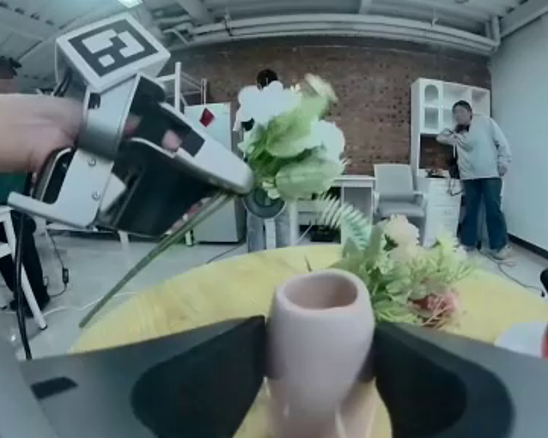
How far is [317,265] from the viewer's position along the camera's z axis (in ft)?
1.312

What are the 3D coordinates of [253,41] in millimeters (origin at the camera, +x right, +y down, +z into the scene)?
(-349, -2199, 2486)

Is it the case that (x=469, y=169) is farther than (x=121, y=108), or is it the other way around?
(x=469, y=169)

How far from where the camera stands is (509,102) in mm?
1648

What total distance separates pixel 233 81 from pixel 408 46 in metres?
2.241

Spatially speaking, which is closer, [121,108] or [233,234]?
[121,108]

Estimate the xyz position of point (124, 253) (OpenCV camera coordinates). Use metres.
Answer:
(-1.743, 0.394, 2.535)

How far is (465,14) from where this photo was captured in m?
1.555

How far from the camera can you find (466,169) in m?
1.645

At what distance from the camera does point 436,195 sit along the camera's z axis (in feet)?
6.211

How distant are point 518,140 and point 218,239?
3656mm

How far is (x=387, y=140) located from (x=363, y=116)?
0.420 metres

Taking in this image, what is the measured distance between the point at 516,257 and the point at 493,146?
1140 millimetres

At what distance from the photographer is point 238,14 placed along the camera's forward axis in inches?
94.30

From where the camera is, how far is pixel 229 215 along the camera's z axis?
98.61 inches

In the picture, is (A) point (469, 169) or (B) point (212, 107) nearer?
(A) point (469, 169)

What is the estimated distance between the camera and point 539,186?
1381 mm

